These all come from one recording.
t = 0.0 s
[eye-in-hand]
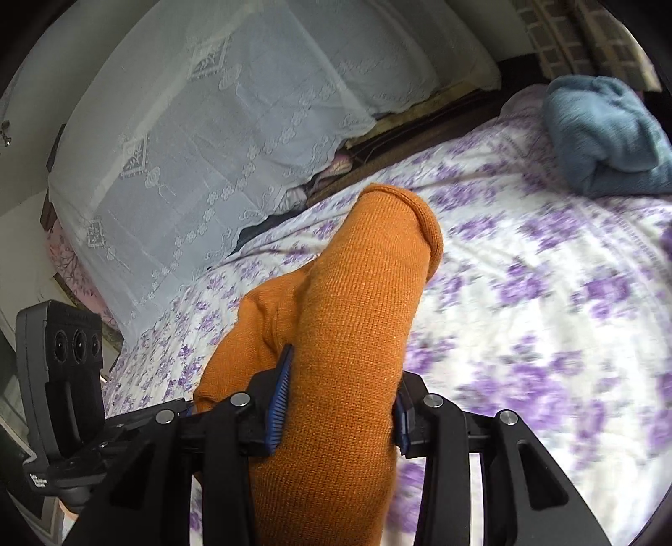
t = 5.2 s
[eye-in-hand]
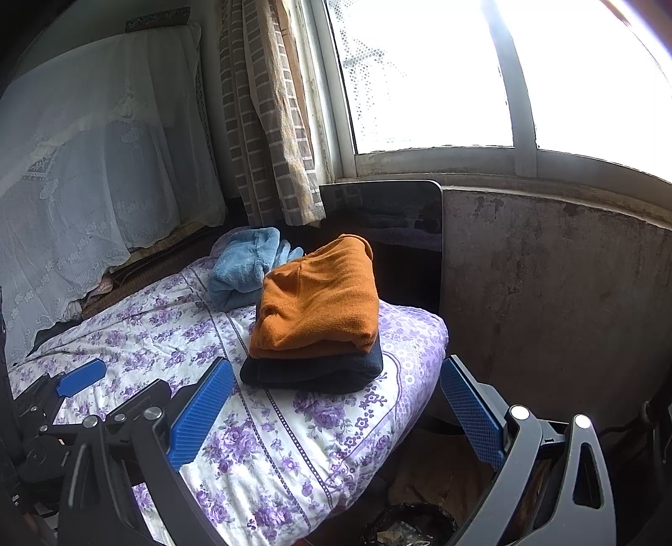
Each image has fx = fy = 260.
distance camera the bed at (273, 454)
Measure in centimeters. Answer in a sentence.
The bed at (273, 454) sits about 21.8 cm away.

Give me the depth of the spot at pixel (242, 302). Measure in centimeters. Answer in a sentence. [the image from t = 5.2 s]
I'd estimate 50.2 cm.

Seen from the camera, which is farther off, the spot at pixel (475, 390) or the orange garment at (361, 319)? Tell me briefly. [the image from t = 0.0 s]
Farther: the spot at pixel (475, 390)

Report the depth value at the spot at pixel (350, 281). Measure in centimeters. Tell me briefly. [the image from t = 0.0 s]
9.7 cm or so.

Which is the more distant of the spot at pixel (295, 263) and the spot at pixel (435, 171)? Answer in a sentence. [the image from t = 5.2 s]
It's the spot at pixel (435, 171).

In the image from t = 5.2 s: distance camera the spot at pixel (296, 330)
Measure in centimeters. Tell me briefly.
Roughly 26.9 cm.

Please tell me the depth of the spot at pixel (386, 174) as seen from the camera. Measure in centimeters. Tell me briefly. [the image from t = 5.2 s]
Roughly 68.3 cm from the viewpoint.

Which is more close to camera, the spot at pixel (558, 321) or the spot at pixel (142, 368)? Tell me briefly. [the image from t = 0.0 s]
the spot at pixel (558, 321)

